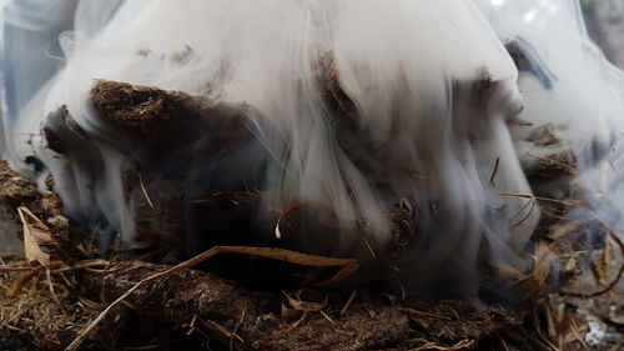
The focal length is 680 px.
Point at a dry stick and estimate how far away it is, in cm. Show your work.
Location: (536, 197)
Endpoints: (499, 192), (573, 204)
Size in pixels = √((573 - 499)² + (204 - 192)²) = 75 px
True size ≈ 5.1 cm
Distance from the camera = focal length × true size / size in pixels = 680 × 5.1 / 75 = 46.2 cm
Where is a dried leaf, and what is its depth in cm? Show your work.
Location: (36, 237)
Endpoints: (23, 206), (46, 266)
Size in pixels = √((46 - 23)² + (266 - 206)²) = 64 px
True size ≈ 4.1 cm
Distance from the camera = focal length × true size / size in pixels = 680 × 4.1 / 64 = 43.6 cm
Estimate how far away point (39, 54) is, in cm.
48.9
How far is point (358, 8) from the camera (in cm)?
40.3
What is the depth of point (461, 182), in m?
0.449
